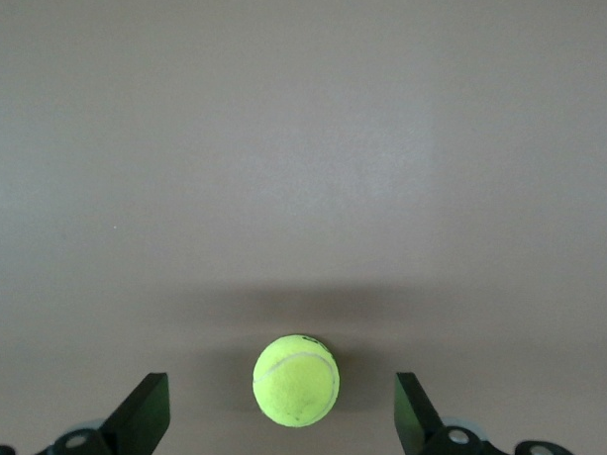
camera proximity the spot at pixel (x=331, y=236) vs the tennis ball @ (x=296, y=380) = tennis ball @ (x=296, y=380)
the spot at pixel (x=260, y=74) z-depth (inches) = 12.6
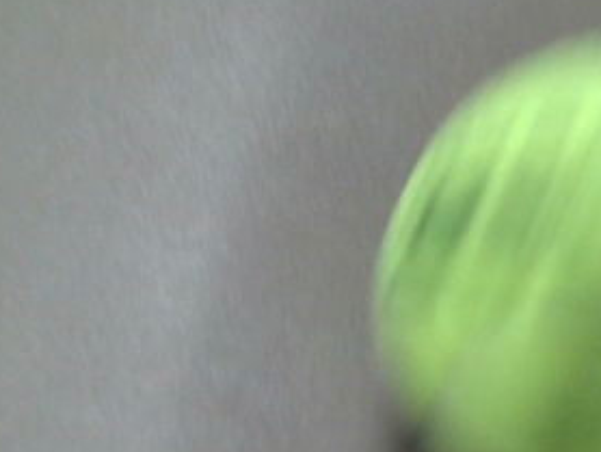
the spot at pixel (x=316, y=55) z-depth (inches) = 6.1
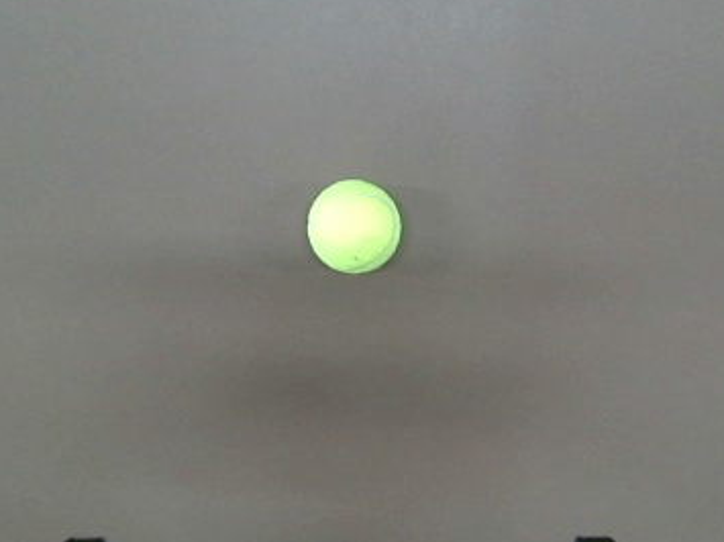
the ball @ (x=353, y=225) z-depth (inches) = 21.3
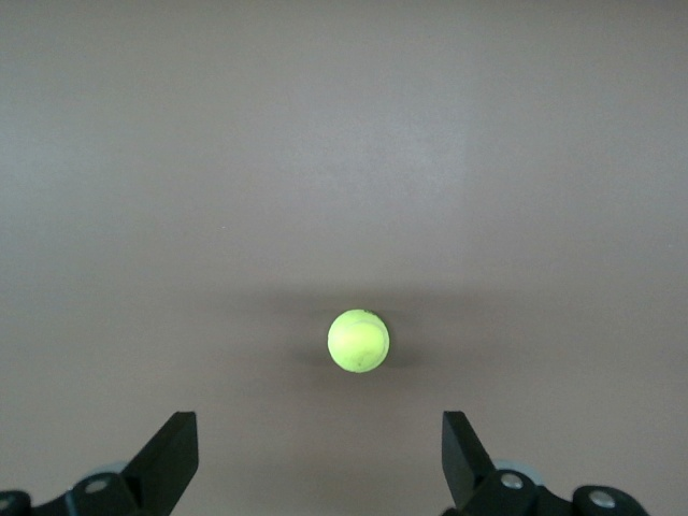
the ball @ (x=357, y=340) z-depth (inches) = 16.8
